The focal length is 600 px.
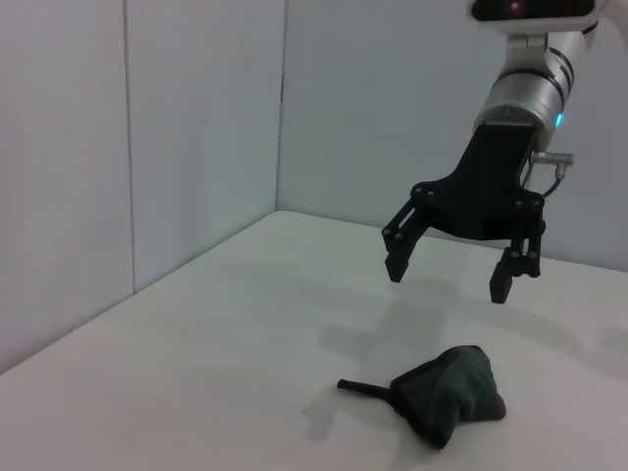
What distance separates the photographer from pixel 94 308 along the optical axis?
62.5cm

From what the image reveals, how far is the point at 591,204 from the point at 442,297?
0.282 metres

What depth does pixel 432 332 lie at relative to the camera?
25.53 inches

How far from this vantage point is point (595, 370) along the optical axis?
0.601m

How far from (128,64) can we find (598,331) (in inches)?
22.95

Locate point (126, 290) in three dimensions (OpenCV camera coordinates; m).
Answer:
(-0.202, 0.059, 0.667)

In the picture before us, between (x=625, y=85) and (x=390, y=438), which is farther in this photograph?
(x=625, y=85)

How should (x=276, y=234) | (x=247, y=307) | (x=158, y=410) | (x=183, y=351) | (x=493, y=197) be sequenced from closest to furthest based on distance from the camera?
(x=493, y=197)
(x=158, y=410)
(x=183, y=351)
(x=247, y=307)
(x=276, y=234)

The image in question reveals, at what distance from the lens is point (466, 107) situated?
0.860m

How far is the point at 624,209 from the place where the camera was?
830 mm

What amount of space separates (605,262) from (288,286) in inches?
18.45

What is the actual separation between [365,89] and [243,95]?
192 millimetres

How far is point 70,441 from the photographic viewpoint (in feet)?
1.472

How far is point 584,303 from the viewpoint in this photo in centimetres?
74.9

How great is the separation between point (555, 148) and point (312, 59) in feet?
1.235

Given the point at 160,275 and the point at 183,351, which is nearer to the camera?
the point at 183,351

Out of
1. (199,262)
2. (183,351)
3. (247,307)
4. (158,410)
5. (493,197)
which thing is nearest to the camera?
(493,197)

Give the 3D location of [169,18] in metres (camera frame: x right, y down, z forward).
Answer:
(-0.147, -0.235, 0.642)

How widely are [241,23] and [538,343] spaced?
1.759 feet

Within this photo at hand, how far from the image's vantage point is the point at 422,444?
0.474 metres

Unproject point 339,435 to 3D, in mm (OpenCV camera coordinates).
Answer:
(25, 157, 477)

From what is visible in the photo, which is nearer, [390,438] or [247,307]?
[390,438]

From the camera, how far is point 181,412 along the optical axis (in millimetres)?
489
